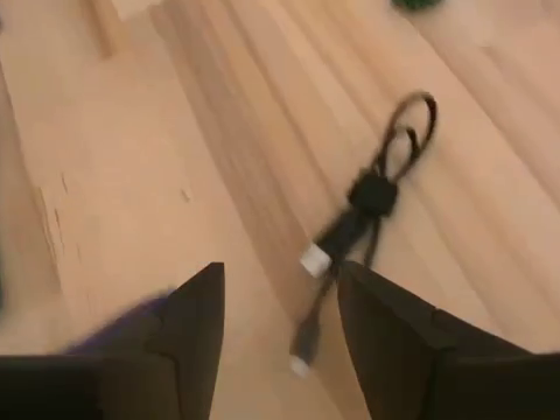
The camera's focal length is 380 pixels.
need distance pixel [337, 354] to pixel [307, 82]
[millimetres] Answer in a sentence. The straight-line distance between pixel [337, 354] and pixel [307, 82] is 154 millimeters.
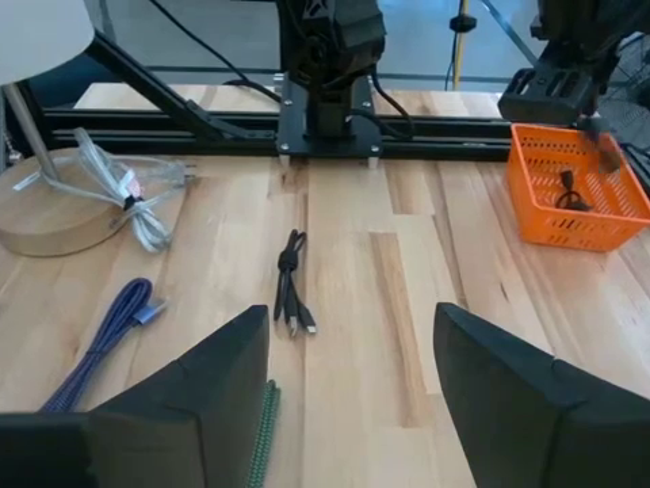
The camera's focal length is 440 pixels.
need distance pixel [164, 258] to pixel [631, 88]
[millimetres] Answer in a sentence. The straight-line distance between pixel [164, 258] and pixel [631, 88] is 2152 millimeters.
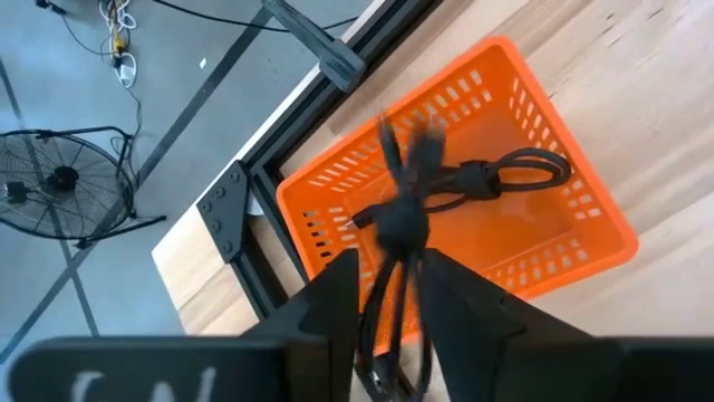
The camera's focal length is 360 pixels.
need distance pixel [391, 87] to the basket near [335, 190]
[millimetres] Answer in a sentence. The straight-line distance between pixel [391, 87] and the basket near [335, 190] is 82 millimeters.
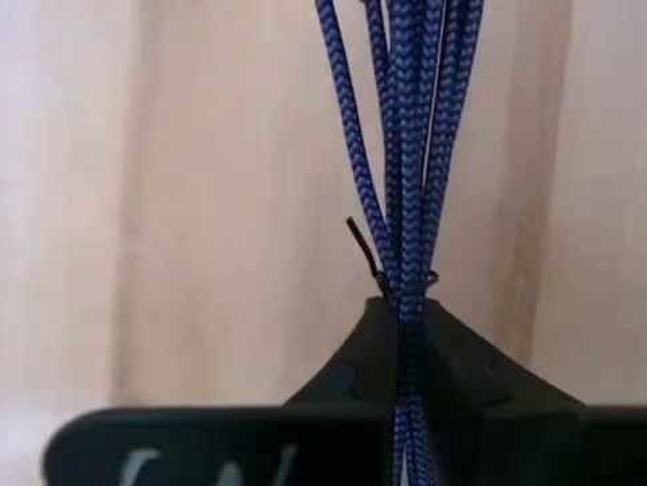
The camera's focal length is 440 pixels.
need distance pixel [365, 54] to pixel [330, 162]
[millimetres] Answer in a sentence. The straight-line distance between pixel [365, 54] and pixel [330, 162] is 35 millimeters.
